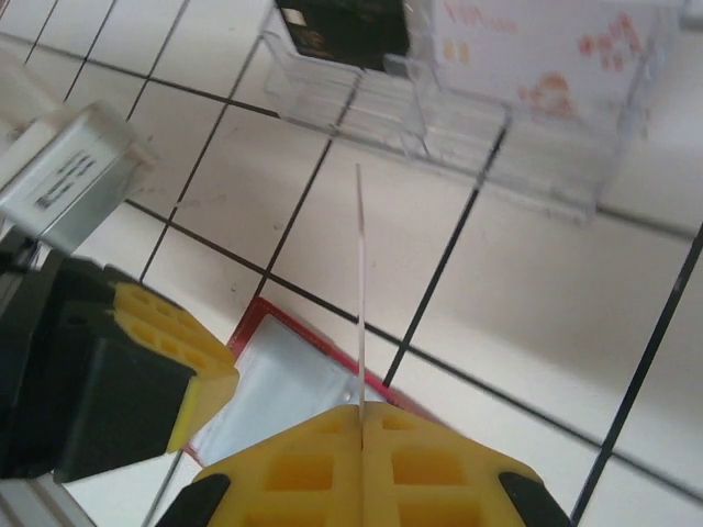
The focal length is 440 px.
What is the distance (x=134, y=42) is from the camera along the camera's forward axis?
385 mm

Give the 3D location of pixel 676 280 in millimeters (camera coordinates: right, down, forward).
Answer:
(142, 5, 187)

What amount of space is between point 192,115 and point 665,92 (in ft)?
0.991

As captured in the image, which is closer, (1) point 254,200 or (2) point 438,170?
(2) point 438,170

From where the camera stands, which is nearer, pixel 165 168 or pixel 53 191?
pixel 53 191

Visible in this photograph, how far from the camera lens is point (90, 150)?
121mm

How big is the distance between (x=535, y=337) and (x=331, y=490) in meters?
0.170

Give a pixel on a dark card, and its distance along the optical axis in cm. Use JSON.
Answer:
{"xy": [344, 29], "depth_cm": 23.0}

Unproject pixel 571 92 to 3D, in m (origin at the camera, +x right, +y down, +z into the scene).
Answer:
(0.095, -0.076, 0.185)

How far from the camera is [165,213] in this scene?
12.65 inches

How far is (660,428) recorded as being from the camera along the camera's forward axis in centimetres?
17.8

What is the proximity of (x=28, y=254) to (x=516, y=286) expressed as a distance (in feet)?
0.711

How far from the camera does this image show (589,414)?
18.9cm

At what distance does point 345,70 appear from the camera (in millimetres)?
282

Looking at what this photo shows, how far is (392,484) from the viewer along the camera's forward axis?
61mm

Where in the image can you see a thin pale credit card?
(361, 286)

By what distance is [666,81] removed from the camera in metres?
0.205

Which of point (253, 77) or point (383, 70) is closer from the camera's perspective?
point (383, 70)

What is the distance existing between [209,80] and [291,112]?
0.294 feet
